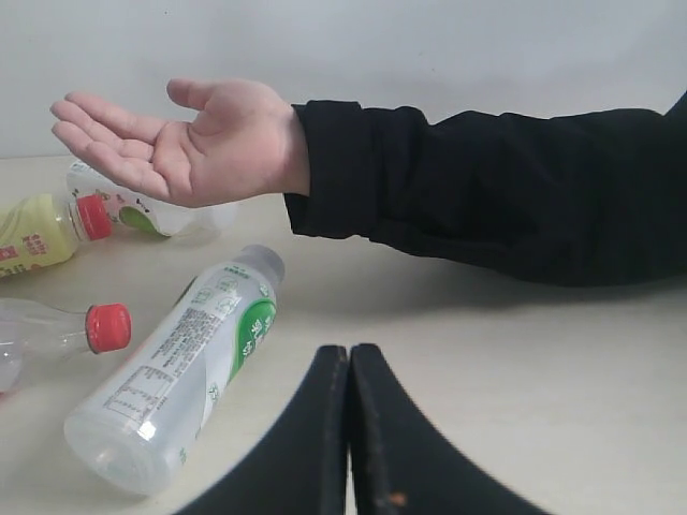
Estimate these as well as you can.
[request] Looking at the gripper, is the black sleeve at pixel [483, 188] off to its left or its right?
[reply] right
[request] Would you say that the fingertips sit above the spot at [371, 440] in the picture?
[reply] yes
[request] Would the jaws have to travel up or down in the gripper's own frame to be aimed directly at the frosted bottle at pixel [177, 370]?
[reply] down
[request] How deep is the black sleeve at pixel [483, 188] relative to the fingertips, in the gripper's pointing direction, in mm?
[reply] ~204 mm
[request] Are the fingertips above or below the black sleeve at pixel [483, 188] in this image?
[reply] below
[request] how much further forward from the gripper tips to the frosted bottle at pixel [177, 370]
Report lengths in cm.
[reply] ~13.8 cm
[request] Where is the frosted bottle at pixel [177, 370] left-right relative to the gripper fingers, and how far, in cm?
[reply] left by 8.6 cm
